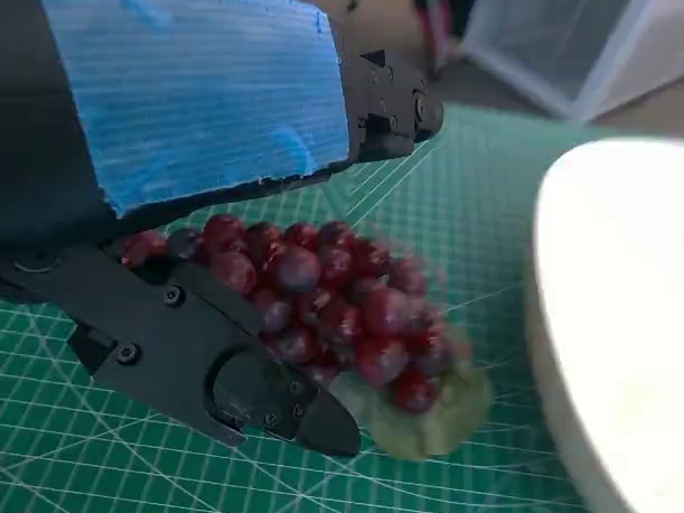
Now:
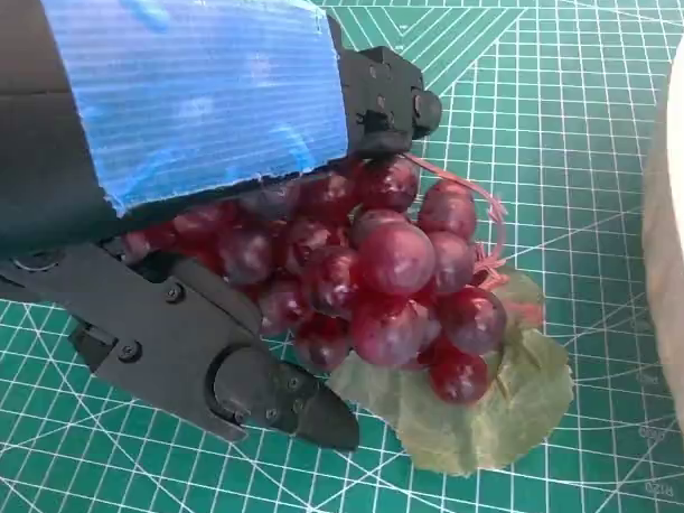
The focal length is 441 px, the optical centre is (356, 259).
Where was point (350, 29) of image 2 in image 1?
hidden
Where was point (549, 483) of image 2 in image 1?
[470, 468]
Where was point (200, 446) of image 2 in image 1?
[209, 452]
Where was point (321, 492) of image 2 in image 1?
[309, 481]
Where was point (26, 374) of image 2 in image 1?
[43, 397]
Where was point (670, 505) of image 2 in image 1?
[543, 477]
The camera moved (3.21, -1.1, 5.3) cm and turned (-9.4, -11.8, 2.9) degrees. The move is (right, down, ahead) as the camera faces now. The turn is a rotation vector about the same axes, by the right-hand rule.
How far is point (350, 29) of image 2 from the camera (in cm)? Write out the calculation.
In image 1: hidden, so can't triangulate
Estimated depth ≈ 24.4 cm
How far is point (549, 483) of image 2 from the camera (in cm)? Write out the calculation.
In image 1: (470, 468)
Lens distortion: small
Without the rotation = (470, 468) rotated by (9.4, 11.8, -2.9) degrees = (572, 389)
Shift in y = 389 - 483 = -94 px
Pixels from centre = 389 - 259 = 130 px
Depth = (focal length × move down - pixels from centre × move ahead) / shift = (441 × (-1.1) - 130 × 5.3) / (-94) = (-485.1 - 689) / (-94) = -1174.1 / (-94) = 12.5 cm
